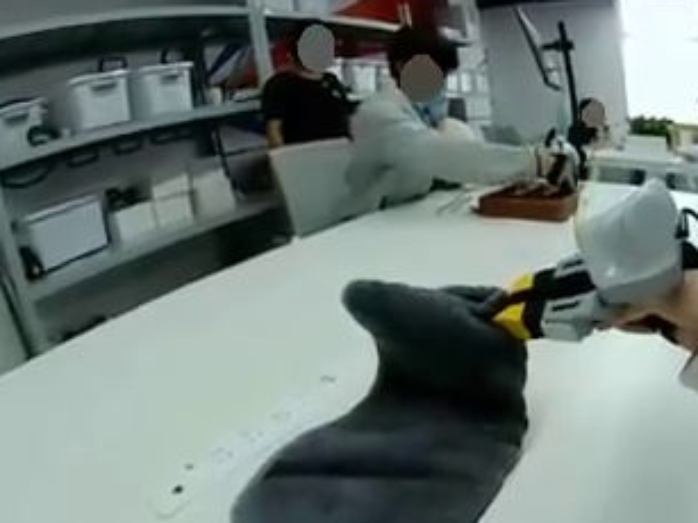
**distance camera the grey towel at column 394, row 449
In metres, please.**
Its depth is about 0.368 metres.

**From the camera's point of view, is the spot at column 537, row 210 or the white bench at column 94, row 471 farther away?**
The spot at column 537, row 210 is more distant.

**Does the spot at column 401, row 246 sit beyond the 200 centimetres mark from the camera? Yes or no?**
No

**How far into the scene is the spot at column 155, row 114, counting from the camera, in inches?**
About 80.1 inches.

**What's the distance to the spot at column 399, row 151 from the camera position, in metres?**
I'd estimate 1.441 metres.

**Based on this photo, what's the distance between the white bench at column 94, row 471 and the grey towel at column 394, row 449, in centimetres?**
approx 33.0 centimetres

